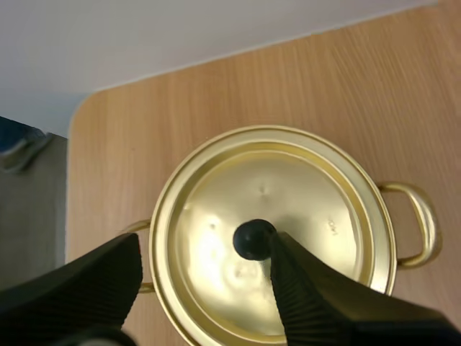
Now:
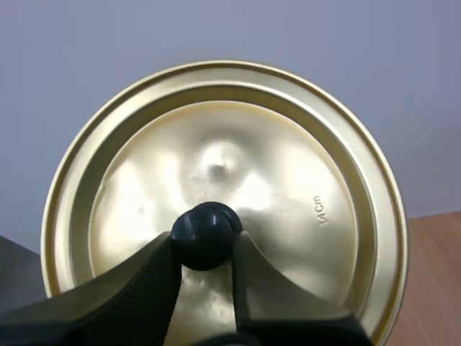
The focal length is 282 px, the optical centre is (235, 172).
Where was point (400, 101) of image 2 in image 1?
out of view
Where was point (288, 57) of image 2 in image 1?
out of view
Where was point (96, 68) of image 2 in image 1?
out of view
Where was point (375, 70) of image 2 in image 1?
out of view
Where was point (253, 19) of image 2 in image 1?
out of view
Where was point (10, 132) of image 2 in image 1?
out of view
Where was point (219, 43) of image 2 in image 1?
out of view
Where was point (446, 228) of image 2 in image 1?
out of view
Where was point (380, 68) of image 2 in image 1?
out of view
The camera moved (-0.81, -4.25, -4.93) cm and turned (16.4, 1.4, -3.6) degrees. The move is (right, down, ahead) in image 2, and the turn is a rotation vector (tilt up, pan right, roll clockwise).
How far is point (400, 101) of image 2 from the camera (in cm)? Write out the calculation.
Same point in image 1: out of view, so can't triangulate
Depth by eye ≈ 27.4 cm
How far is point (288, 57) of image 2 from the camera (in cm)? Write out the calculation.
Same point in image 1: out of view, so can't triangulate
Depth by eye ≈ 21.6 cm
